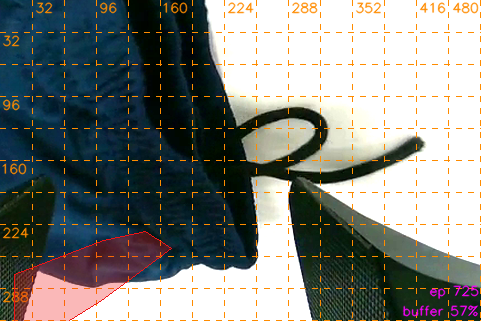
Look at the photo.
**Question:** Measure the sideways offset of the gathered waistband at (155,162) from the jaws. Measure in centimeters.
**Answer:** left by 0.9

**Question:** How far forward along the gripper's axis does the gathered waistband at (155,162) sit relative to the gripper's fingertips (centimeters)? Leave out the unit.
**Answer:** 2.9

